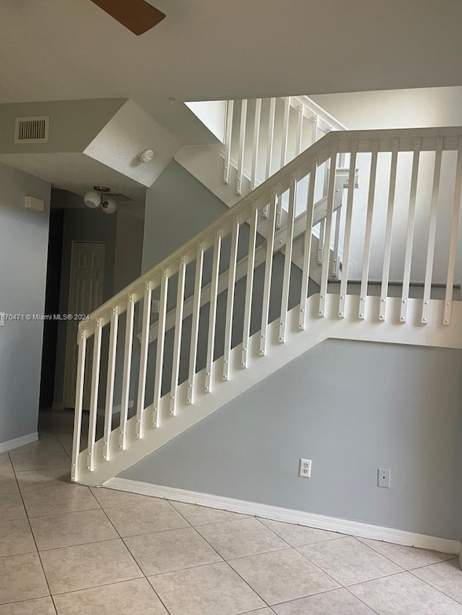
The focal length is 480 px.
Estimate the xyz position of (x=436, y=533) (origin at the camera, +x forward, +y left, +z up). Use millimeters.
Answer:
(2745, -1207, -1329)

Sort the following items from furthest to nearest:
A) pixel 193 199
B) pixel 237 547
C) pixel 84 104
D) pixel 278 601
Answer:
pixel 193 199 → pixel 84 104 → pixel 237 547 → pixel 278 601

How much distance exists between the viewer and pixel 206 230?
3112 millimetres

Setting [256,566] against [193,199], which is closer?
[256,566]

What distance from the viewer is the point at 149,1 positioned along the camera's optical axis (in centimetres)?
214

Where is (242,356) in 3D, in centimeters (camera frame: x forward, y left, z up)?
(306, -7, -31)

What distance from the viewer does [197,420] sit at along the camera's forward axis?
10.4 ft

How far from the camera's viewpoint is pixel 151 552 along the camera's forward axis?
2546mm

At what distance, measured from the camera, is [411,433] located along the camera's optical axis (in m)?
2.80

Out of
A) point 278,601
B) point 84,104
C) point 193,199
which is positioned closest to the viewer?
point 278,601

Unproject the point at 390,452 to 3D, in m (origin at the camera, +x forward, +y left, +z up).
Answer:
(2.83, -0.96, -0.87)

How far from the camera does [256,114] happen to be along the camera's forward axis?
12.1 ft

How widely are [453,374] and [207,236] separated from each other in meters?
1.72

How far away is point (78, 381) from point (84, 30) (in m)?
2.22

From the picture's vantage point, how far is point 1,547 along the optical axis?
8.21 ft

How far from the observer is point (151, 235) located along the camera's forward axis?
4026 millimetres

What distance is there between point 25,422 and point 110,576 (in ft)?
7.84

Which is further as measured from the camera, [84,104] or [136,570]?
[84,104]

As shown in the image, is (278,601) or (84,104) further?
(84,104)

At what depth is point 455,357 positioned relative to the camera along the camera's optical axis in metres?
2.74

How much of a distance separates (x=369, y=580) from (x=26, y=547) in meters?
1.80

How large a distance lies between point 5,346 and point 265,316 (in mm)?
2356

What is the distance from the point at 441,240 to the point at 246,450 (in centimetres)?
237
